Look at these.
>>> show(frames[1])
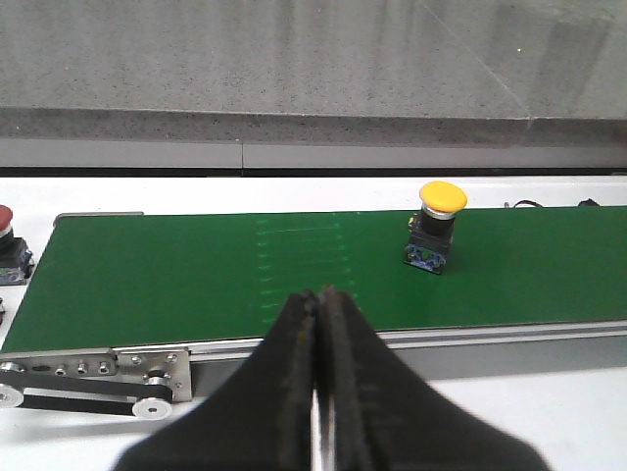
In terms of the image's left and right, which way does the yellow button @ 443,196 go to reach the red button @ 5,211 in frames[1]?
Left.
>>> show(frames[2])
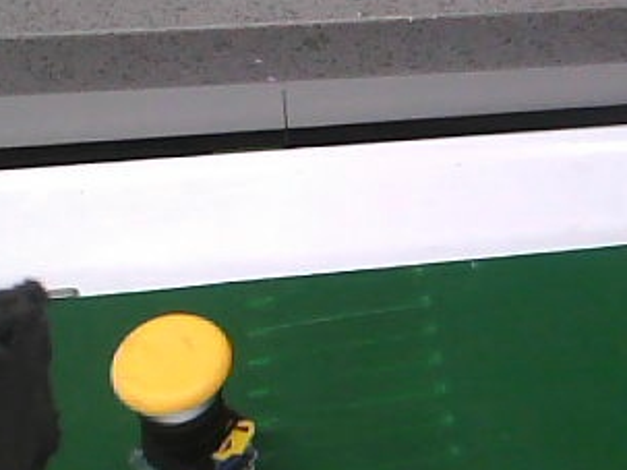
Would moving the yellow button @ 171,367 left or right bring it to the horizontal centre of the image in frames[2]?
Right.
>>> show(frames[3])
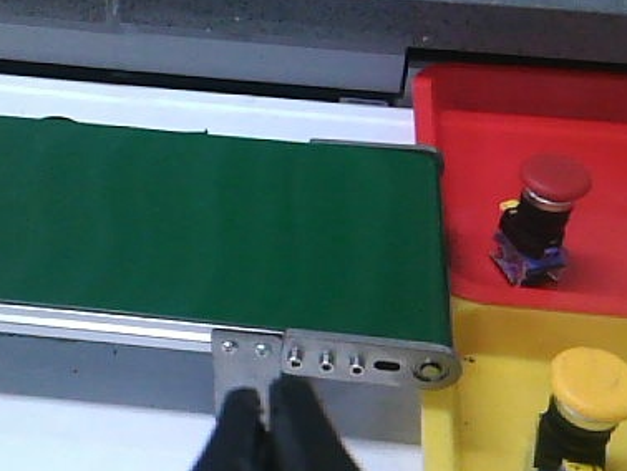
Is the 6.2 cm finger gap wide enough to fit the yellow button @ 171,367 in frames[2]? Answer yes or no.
Yes.
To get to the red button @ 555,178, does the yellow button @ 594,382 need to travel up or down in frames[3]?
Up.
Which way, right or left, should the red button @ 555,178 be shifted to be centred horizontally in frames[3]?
Left.
